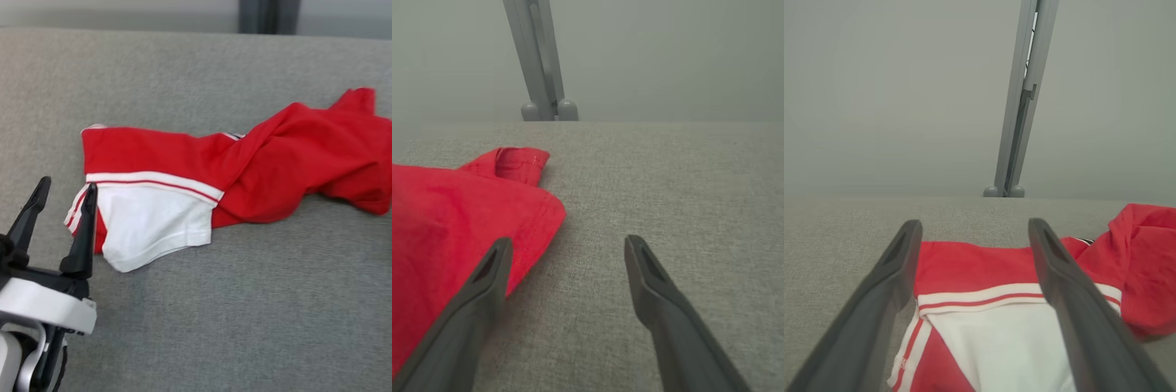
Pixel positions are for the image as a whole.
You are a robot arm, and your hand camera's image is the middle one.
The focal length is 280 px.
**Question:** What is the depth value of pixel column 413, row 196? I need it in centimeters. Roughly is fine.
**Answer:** About 15 cm from the camera.

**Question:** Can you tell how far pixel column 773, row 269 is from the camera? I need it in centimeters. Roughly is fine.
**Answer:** The camera is 15 cm from pixel column 773, row 269.

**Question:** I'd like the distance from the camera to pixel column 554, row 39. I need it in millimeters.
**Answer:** Somewhere near 495 mm.

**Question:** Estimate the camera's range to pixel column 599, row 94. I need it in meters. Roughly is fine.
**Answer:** Roughly 0.55 m.

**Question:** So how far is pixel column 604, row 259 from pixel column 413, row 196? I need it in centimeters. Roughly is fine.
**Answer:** About 12 cm.

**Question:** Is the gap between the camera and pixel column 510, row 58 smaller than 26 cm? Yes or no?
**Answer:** no

